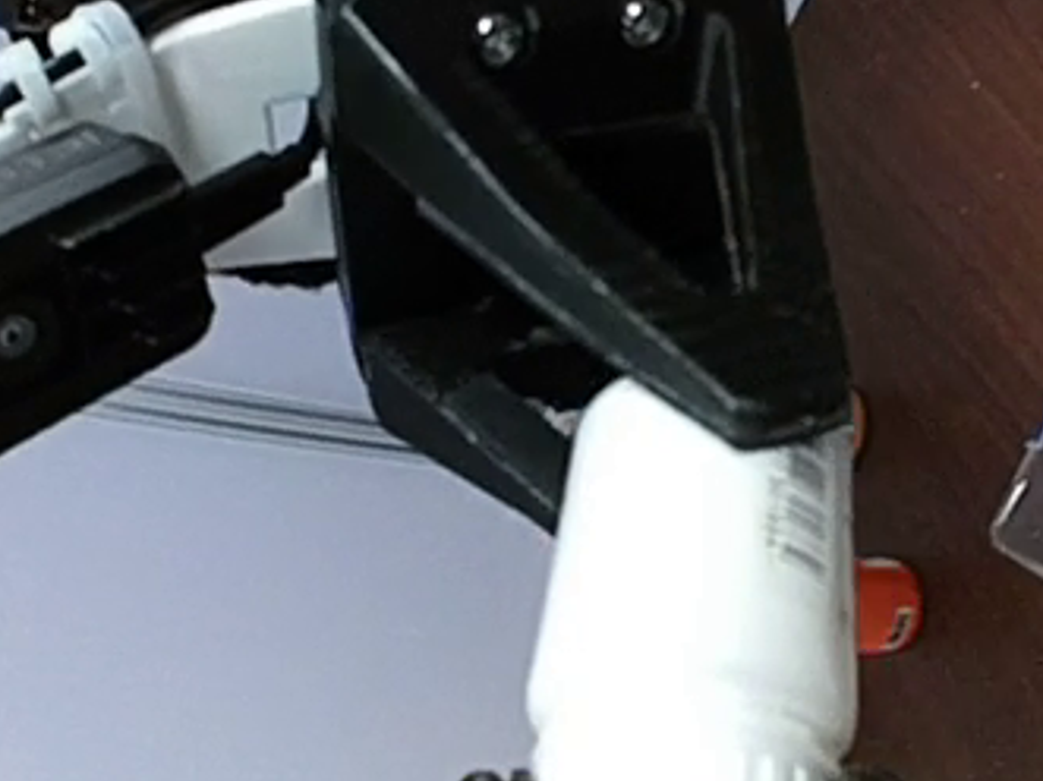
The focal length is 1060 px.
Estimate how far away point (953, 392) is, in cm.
56.4
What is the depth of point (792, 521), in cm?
10.2
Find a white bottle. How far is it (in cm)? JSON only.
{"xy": [691, 684], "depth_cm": 8.7}
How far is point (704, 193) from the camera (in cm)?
15.0
